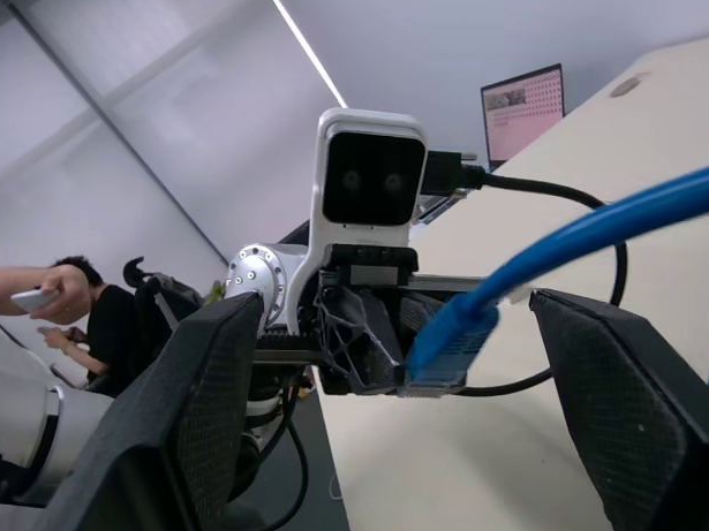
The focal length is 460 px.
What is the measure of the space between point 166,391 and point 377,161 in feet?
0.437

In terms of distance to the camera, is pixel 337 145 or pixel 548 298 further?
pixel 337 145

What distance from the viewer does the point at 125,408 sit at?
60 mm

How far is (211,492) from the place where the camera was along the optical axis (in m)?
0.068

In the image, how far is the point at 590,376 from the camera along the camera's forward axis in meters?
0.078

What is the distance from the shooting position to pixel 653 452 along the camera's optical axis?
63 millimetres

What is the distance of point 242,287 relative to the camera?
292 millimetres

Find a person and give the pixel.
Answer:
(97, 323)

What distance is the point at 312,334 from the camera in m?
0.196

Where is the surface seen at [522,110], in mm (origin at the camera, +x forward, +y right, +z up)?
(993, 370, 342)

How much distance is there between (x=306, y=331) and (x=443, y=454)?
19.4cm

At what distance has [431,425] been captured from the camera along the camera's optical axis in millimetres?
361

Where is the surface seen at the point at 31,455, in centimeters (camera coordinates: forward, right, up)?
(26.7, -19.5, -11.5)

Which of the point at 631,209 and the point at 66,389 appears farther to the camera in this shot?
the point at 66,389

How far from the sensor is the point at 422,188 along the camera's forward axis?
0.628 ft

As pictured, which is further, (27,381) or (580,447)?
(27,381)

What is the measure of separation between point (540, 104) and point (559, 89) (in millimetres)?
59

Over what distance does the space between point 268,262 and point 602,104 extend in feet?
2.249
